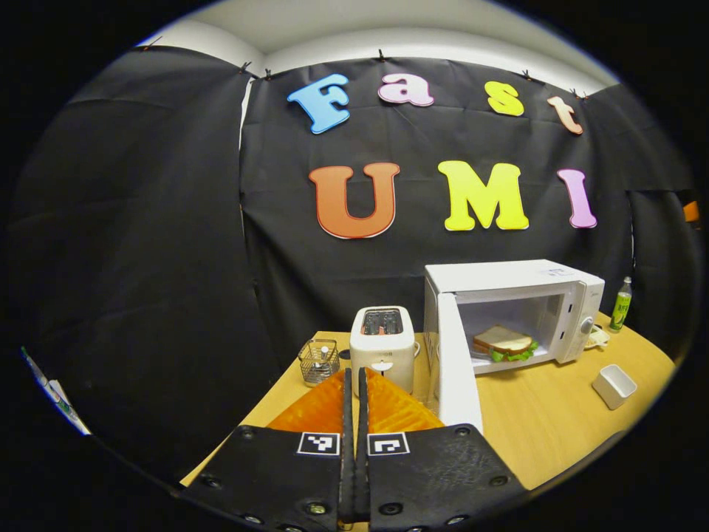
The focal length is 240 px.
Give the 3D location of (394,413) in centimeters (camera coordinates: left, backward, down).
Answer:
(-1.8, -8.5, 7.5)

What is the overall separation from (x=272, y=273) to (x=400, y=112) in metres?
0.844

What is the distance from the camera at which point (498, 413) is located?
0.961 ft

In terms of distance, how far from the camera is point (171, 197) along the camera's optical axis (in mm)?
509

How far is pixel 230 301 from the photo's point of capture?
0.709 metres

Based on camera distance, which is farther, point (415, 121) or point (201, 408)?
point (415, 121)

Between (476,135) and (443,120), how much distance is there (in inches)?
5.74

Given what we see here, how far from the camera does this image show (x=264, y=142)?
0.746 meters

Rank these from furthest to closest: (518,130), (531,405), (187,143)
(518,130)
(187,143)
(531,405)

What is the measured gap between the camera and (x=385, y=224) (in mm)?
769

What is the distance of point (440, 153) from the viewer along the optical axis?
73.0 centimetres

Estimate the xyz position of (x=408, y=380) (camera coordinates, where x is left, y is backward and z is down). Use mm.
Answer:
(-100, -388, 245)

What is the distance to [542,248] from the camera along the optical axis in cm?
70.6

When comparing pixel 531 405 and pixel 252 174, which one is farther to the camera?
pixel 252 174

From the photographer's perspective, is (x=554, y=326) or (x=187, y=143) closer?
(x=554, y=326)

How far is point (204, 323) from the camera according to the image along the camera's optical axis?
0.617 meters

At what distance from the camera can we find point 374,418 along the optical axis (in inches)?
3.25

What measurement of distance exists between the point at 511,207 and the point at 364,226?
569 millimetres

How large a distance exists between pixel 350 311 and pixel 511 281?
54.5cm

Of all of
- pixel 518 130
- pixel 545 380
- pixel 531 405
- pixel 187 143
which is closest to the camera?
pixel 531 405

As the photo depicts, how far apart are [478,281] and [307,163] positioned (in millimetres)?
695

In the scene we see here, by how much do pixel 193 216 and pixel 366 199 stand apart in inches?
22.38

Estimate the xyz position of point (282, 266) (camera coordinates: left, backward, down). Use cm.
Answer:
(25.5, -80.8, 0.1)
